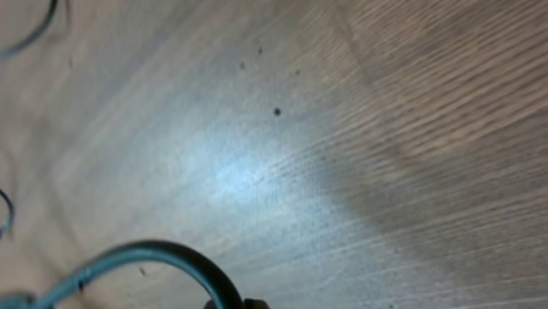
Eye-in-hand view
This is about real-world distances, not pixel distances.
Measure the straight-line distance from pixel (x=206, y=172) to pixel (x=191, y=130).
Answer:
roughly 3.2 cm
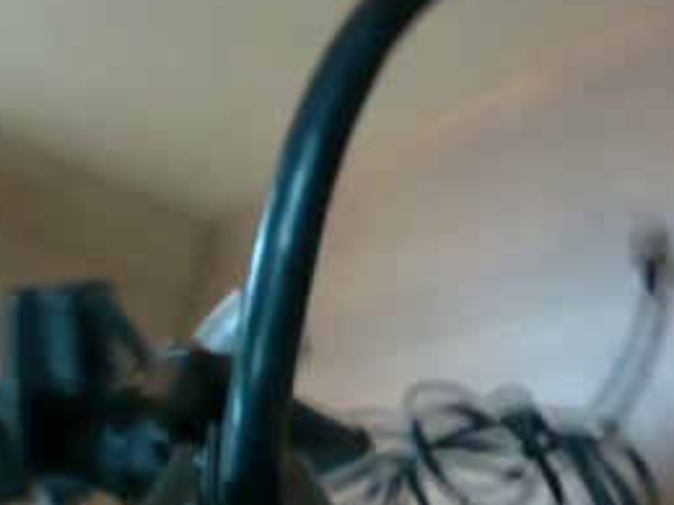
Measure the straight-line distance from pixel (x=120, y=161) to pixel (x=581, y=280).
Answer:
roughly 67.0 cm
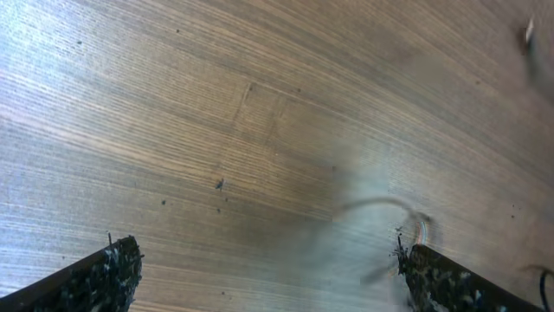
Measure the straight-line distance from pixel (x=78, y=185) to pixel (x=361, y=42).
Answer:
roughly 28.1 cm
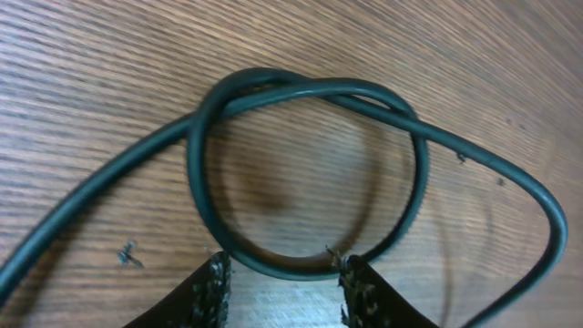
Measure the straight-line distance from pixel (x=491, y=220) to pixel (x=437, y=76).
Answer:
roughly 10.2 cm
